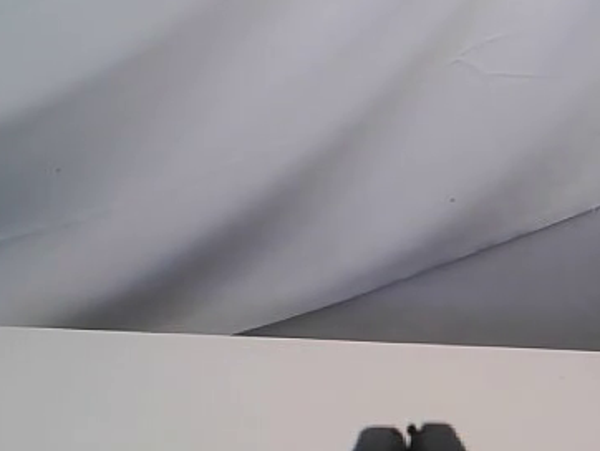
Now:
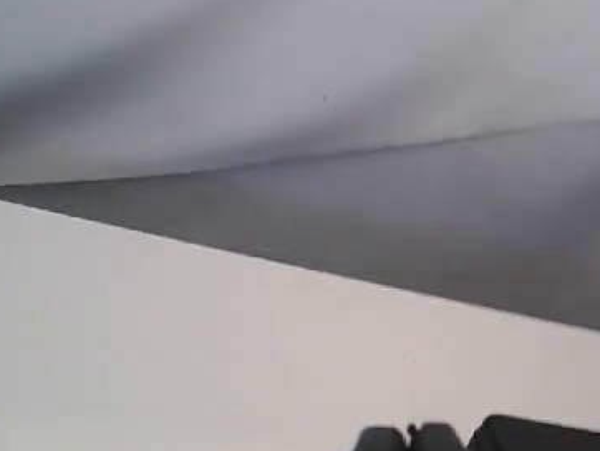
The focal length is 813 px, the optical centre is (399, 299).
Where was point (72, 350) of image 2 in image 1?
[273, 438]
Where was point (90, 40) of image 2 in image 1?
[243, 196]
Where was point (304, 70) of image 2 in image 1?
[431, 178]
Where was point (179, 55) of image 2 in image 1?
[320, 192]
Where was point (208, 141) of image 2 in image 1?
[356, 266]
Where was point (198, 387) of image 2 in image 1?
hidden
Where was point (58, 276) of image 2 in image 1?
[249, 383]
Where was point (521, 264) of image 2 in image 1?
out of view
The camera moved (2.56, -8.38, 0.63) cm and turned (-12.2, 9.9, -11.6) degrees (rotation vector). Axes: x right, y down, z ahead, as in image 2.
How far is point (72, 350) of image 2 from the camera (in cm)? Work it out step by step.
In image 1: (273, 438)
Lens distortion: small
Without the rotation = (273, 438) rotated by (12.2, -9.9, 11.6) degrees = (117, 223)
Shift in y = 223 - 350 = -127 px
Pixels from centre = 223 - 299 = -76 px
Depth = (focal length * move down - pixels from centre * move ahead) / shift = (813 * (-8.38) - (-76) * 0.63) / (-127) = (-6812.94 - (-47.88)) / (-127) = -6765.06 / (-127) = 53.3 cm
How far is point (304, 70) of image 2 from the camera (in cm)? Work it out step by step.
In image 1: (431, 178)
Lens distortion: small
Without the rotation = (431, 178) rotated by (12.2, -9.9, 11.6) degrees = (332, -13)
Shift in y = -13 - 70 = -83 px
Pixels from centre = -13 - 299 = -312 px
Depth = (focal length * move down - pixels from centre * move ahead) / shift = (813 * (-8.38) - (-312) * 0.63) / (-83) = (-6812.94 - (-196.56)) / (-83) = -6616.38 / (-83) = 79.7 cm
